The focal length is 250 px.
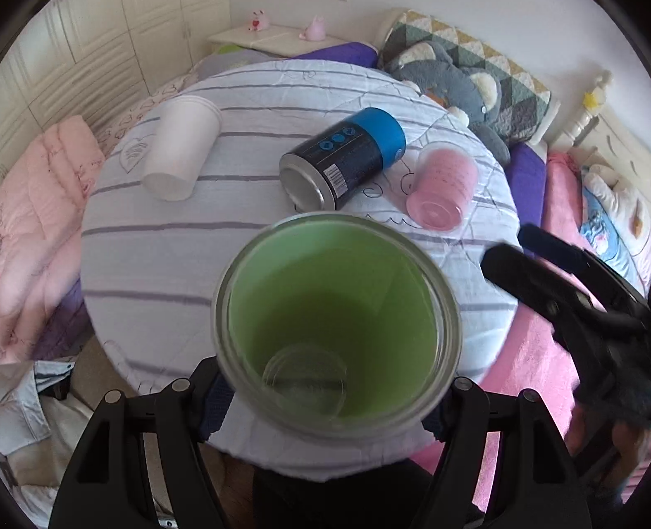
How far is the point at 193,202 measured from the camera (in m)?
0.22

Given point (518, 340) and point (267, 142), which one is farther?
point (518, 340)

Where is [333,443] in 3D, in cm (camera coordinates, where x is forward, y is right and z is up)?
(6.3, 0.3, -5.4)

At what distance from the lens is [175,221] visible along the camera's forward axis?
0.21 meters

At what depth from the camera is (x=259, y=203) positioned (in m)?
0.22

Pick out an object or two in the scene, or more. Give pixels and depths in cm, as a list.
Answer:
- pink cup (443,185): 18.9 cm
- white cup (180,148): 18.3 cm
- round table (159,251): 19.4 cm

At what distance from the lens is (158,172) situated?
17.2 cm

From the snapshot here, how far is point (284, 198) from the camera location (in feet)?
0.74

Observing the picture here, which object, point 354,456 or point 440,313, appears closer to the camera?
point 440,313

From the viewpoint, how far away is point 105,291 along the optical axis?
173mm

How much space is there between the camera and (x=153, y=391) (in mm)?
149

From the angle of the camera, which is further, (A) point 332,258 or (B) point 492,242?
(B) point 492,242

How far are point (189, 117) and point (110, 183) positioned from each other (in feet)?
0.47

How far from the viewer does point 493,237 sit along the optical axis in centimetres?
23.8

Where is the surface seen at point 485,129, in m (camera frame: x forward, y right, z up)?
(0.612, 0.516, 0.434)

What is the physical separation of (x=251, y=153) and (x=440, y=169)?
191 millimetres

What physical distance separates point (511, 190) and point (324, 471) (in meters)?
0.67

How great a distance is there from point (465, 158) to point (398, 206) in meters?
0.08
